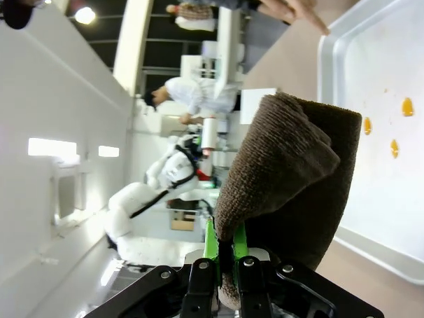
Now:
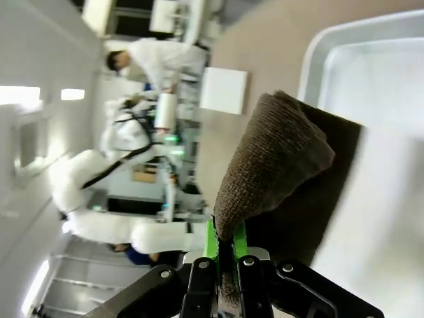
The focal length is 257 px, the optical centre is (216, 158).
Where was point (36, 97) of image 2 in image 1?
[73, 151]
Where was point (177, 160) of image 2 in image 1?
[216, 204]
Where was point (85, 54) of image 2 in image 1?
[118, 113]
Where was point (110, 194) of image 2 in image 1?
hidden
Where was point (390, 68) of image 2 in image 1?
[374, 38]
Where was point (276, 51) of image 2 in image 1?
[297, 64]
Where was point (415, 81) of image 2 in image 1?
[391, 37]
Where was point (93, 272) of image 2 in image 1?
out of view
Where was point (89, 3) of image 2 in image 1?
[118, 62]
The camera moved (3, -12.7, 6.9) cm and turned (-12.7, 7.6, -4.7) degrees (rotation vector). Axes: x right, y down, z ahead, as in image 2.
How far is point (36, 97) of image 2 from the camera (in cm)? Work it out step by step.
In image 1: (73, 151)
Lens distortion: too large to triangulate
Depth by eye ≈ 255.1 cm
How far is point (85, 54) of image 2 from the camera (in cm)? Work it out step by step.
In image 1: (118, 113)
Lens distortion: too large to triangulate
Depth by eye ≈ 422.6 cm
